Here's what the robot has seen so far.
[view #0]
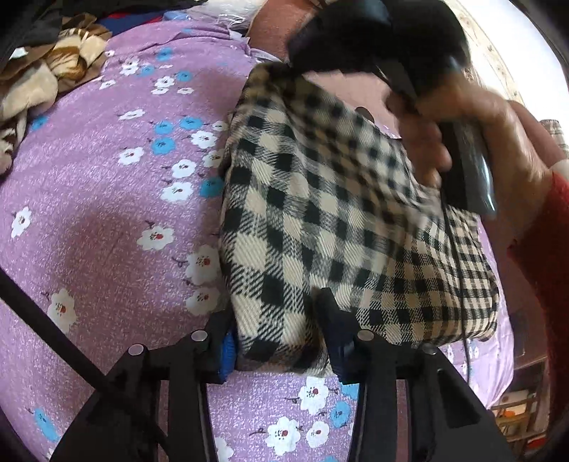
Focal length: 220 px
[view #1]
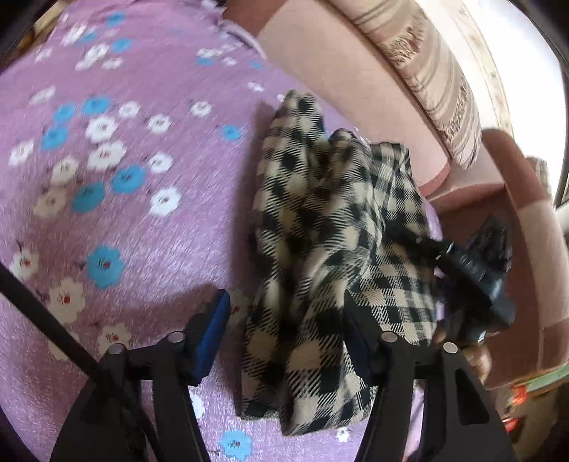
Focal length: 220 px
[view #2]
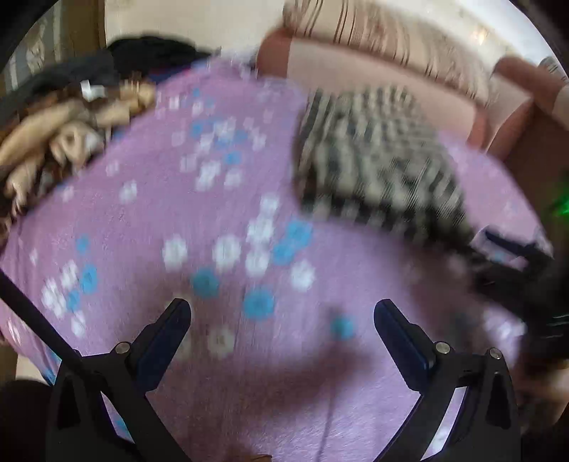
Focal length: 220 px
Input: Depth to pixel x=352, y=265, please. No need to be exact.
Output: 18 cm
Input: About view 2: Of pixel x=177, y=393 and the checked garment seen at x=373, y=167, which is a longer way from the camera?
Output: the checked garment seen at x=373, y=167
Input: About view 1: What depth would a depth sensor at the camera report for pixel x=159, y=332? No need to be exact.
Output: 10 cm
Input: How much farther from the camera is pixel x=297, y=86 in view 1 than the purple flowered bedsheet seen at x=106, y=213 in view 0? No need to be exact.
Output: 21 cm
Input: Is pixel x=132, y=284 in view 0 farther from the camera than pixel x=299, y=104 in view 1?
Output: no
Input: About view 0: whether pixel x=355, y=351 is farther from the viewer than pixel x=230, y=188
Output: no
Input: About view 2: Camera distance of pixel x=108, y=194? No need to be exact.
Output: 20 cm
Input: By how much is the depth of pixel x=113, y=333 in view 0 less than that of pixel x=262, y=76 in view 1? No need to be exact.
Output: 17 cm
